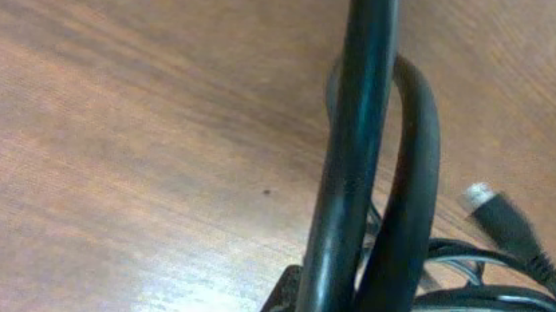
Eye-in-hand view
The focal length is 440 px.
Camera-to-pixel 192,125 range? No need to be exact. Spell it out.
Two hundred ninety-nine millimetres
What's the length of the vector from pixel 193,58 to pixel 402,276? No need to be exact. Spell it out.
Two hundred forty-five millimetres
Kindly provide the distance between pixel 192,125 and pixel 507,81. No need to be exact. Spell it out.
Two hundred ninety-three millimetres
Need depth of pixel 507,81 from the camera. No need to be exact. Spell it out.
Three hundred eighty-nine millimetres
I'm wondering how far pixel 162,305 is from pixel 106,249. No need to be exact. Spell it out.
Sixty-one millimetres
In this photo, does pixel 162,305 lie less than 820 millimetres from the point the shot was taken from? Return a boolean.
True
the depth at pixel 339,233? No need to be exact. Spell it out.
Seventy-one millimetres
